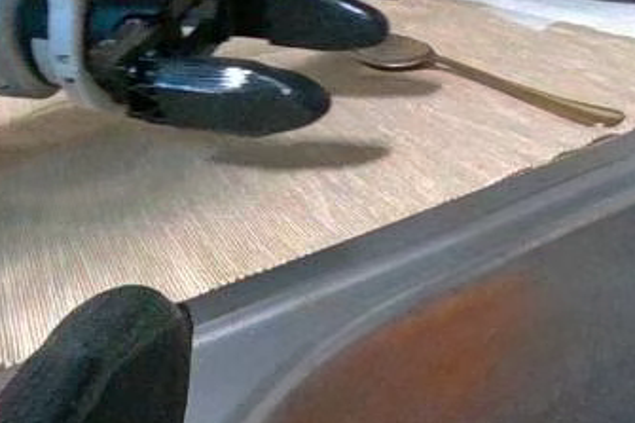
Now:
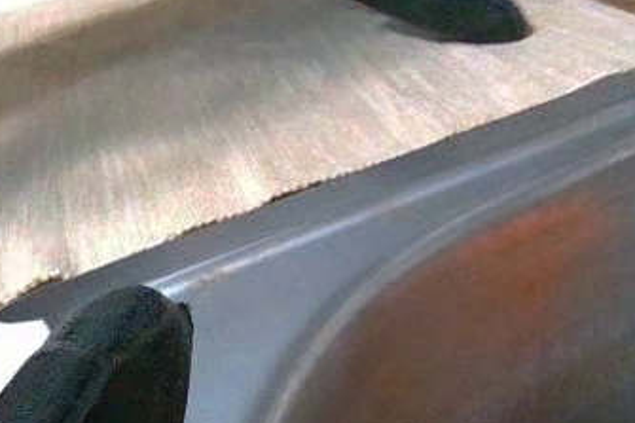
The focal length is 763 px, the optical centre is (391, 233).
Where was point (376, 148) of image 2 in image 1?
[307, 240]
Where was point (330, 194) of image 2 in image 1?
[264, 283]
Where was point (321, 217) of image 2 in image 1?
[255, 305]
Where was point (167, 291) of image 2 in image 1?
hidden
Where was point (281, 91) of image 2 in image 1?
[219, 186]
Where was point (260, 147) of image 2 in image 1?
[198, 238]
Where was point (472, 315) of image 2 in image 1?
[398, 396]
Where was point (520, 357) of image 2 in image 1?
out of view
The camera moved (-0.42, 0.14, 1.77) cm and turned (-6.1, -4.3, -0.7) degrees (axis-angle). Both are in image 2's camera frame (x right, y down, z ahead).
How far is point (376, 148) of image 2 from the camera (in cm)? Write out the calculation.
Same point in image 1: (307, 240)
Lens distortion: small
With the camera's turn undone = (307, 240) rotated by (6.1, 4.3, 0.7) degrees = (365, 158)
Shift in x = 365 - 376 = -11 px
Pixels from centre = 365 - 391 = -26 px
Depth = (focal length · move right - pixels from centre · move ahead) / shift = (763 · (-0.42) - (-26) · 1.77) / (-11) = (-320.46 - (-46.02)) / (-11) = -274.44 / (-11) = 24.9 cm
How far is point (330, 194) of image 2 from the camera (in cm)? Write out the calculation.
Same point in image 1: (264, 283)
Lens distortion: small
With the camera's turn undone = (264, 283) rotated by (6.1, 4.3, 0.7) degrees = (322, 200)
Shift in x = 322 - 330 = -8 px, too small to triangulate
Estimated depth ≈ 22.8 cm
